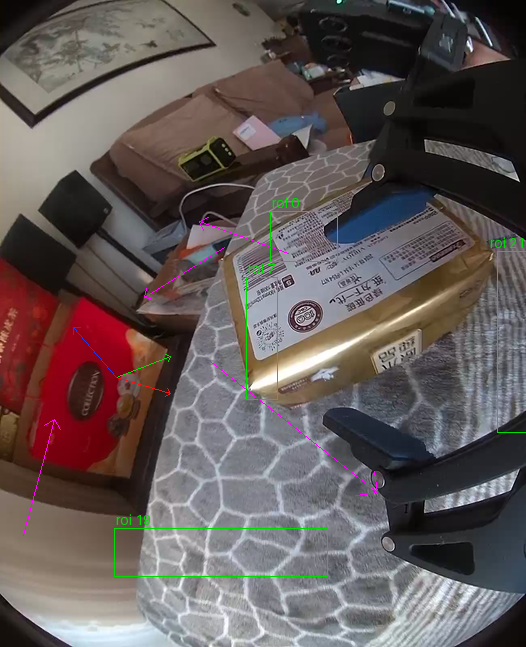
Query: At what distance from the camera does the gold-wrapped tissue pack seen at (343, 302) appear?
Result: 101mm, roughly.
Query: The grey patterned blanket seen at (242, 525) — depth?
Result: It's about 117mm away.
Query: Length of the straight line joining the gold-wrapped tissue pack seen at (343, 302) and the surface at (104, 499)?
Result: About 579mm apart.
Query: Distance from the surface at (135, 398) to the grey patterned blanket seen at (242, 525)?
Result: They're about 434mm apart.
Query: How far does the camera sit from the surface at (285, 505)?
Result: 113mm, roughly.
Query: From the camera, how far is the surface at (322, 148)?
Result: Somewhere near 692mm.
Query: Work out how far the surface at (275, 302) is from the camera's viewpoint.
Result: About 118mm.
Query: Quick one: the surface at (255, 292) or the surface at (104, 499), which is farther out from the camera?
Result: The surface at (104, 499) is the more distant one.
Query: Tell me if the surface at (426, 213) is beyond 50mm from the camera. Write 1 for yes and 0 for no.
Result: 1
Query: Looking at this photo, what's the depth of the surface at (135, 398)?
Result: Somewhere near 466mm.
